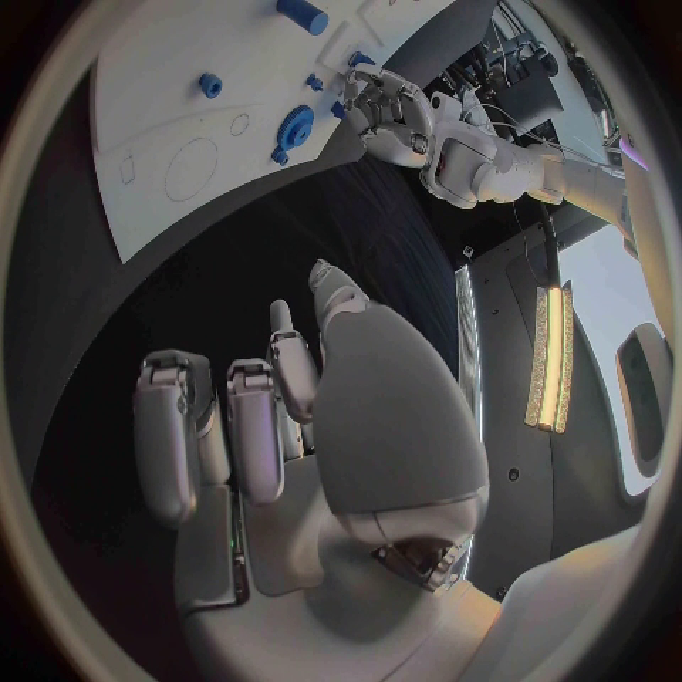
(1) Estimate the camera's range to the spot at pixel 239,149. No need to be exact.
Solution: Approximately 7 inches
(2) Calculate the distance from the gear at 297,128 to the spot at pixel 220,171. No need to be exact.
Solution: Approximately 4 inches
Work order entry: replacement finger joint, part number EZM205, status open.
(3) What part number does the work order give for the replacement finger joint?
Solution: The part number given is EZM205.
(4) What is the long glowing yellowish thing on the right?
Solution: A light strip
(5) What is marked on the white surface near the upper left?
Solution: It has thin outlines of shapes drawn on it, including circles and a small rectangle.
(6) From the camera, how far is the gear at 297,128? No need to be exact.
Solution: Approximately 8 inches
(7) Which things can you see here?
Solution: Robot hands, a robot arm, blue parts, a white board, a lit lamp and cables
